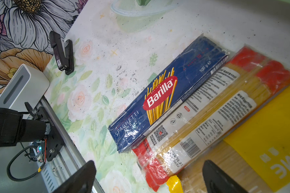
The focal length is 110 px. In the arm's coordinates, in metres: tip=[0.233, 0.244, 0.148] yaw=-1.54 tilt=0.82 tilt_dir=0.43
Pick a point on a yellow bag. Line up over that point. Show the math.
Yellow bag: pixel (276, 132)
Where the gripper would land: (172, 151)
Offset right in the picture ~ 0.142 m
Offset up in the picture ~ 0.027 m
Picture right, in the arm's axes = (cos(yaw), sin(yaw)) = (cos(-1.54), sin(-1.54)) = (0.031, -1.000)
Picture up, in the arm's axes = (-sin(yaw), cos(yaw)) = (1.000, 0.031)
Move = offset right * picture right + offset up * picture up = 0.142 * (0.031, -1.000) + 0.027 * (1.000, 0.031) = (0.031, -0.141) m
Goal = tip + move = (0.233, 0.244) + (0.031, -0.141) = (0.264, 0.103) m
Length of the move = sqrt(0.031**2 + (-0.141)**2) = 0.144 m
Already lined up (within 0.02 m)? 0.144 >= 0.02, so no
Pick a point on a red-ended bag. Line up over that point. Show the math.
Red-ended bag: pixel (216, 108)
Where the gripper would land: (172, 151)
Offset right in the picture ~ 0.076 m
Offset up in the picture ~ 0.064 m
Picture right, in the arm's axes = (cos(yaw), sin(yaw)) = (cos(-1.54), sin(-1.54)) = (0.031, -1.000)
Picture up, in the arm's axes = (-sin(yaw), cos(yaw)) = (1.000, 0.031)
Move = offset right * picture right + offset up * picture up = 0.076 * (0.031, -1.000) + 0.064 * (1.000, 0.031) = (0.066, -0.074) m
Goal = tip + move = (0.233, 0.244) + (0.066, -0.074) = (0.299, 0.170) m
Length of the move = sqrt(0.066**2 + (-0.074)**2) = 0.099 m
Already lined up (within 0.02 m)? 0.099 >= 0.02, so no
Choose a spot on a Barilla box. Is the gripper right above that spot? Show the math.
Barilla box: pixel (158, 102)
Where the gripper would land: (172, 151)
Offset right in the picture ~ -0.020 m
Offset up in the picture ~ 0.081 m
Picture right, in the arm's axes = (cos(yaw), sin(yaw)) = (cos(-1.54), sin(-1.54)) = (0.031, -1.000)
Picture up, in the arm's axes = (-sin(yaw), cos(yaw)) = (1.000, 0.031)
Move = offset right * picture right + offset up * picture up = -0.020 * (0.031, -1.000) + 0.081 * (1.000, 0.031) = (0.080, 0.023) m
Goal = tip + move = (0.233, 0.244) + (0.080, 0.023) = (0.313, 0.267) m
Length of the move = sqrt(0.080**2 + 0.023**2) = 0.083 m
Lined up (within 0.02 m)? 0.083 >= 0.02, so no
